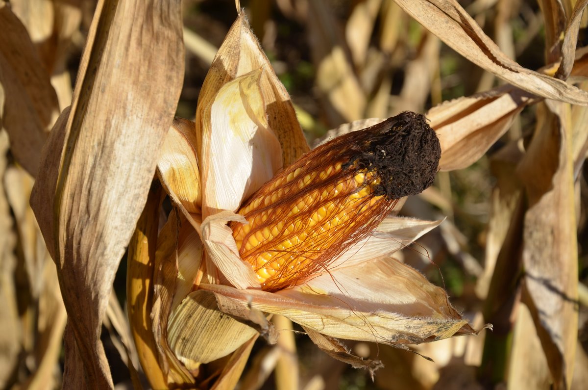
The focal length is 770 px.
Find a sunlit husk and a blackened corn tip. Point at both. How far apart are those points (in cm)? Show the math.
Sunlit husk: pixel (362, 304), depth ~ 47.7 cm
Blackened corn tip: pixel (400, 155), depth ~ 43.4 cm
Gap in the image plane ~ 9.2 cm
Depth gap = 47.7 - 43.4 = 4.3 cm
Total distance = sqrt(gap in the image plane**2 + depth gap**2) = sqrt(9.2**2 + 4.3**2) = 10.2 cm
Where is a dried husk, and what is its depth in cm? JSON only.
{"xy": [204, 331], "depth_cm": 45.3}
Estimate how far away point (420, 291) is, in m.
0.496
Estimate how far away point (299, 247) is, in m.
0.484
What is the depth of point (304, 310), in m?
0.441
